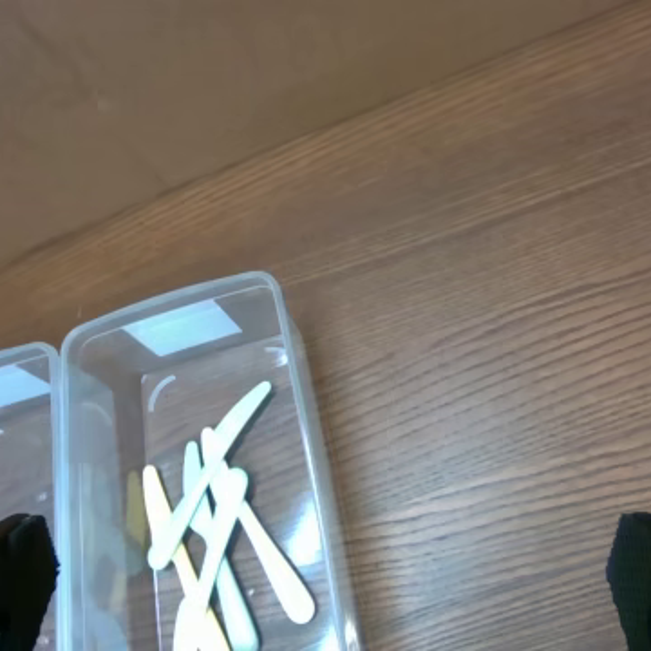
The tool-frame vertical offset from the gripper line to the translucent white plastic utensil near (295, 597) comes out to 11.6 inches down.
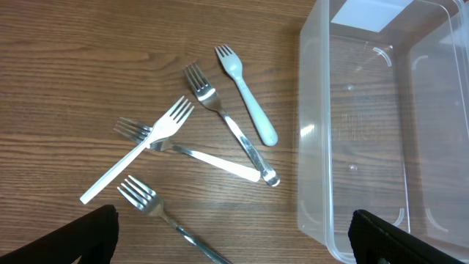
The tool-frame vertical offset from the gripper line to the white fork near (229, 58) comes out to 0.8 inches up.
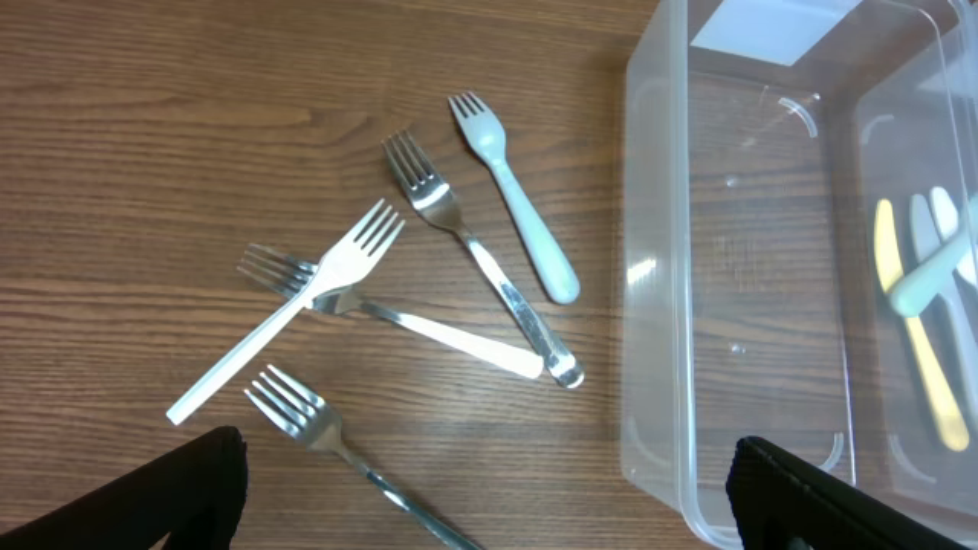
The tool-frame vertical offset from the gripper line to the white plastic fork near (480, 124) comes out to 0.7 inches up.
